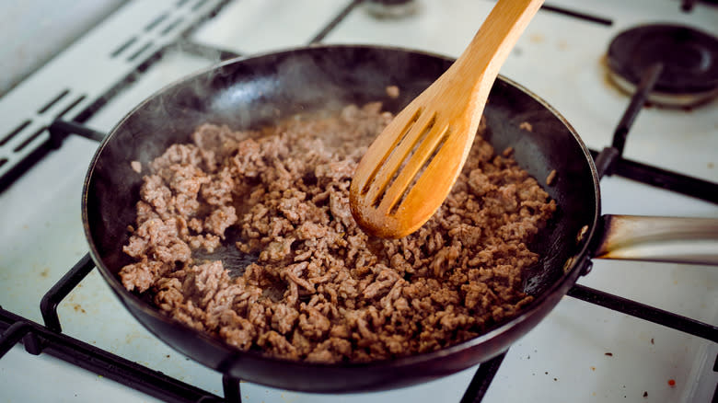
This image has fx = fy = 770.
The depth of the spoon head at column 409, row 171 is 37.4 centimeters.
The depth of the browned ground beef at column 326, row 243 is 39.9 centimeters.
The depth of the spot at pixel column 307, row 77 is 48.4 centimeters.
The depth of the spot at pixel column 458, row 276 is 38.3 centimeters.
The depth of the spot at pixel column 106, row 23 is 54.2 centimeters.
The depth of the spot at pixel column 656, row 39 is 54.3 centimeters.
